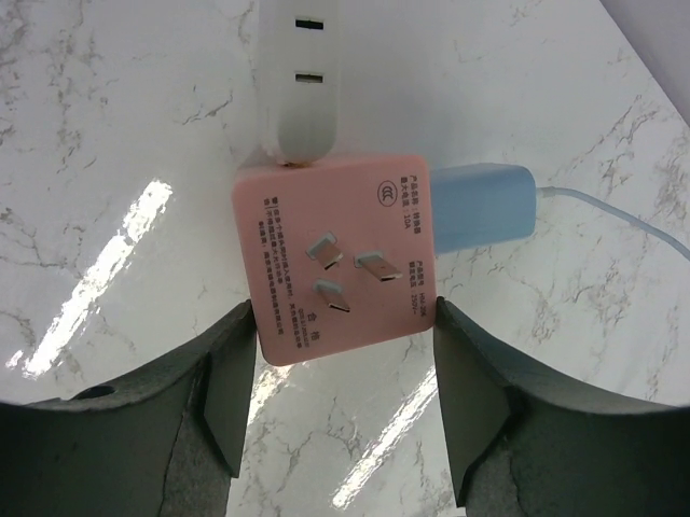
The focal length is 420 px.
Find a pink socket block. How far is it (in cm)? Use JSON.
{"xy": [364, 207], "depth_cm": 12.3}
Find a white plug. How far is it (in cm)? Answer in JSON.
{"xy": [298, 59], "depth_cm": 10.8}
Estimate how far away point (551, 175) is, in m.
0.21
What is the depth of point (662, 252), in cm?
24.5
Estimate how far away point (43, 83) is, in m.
0.15
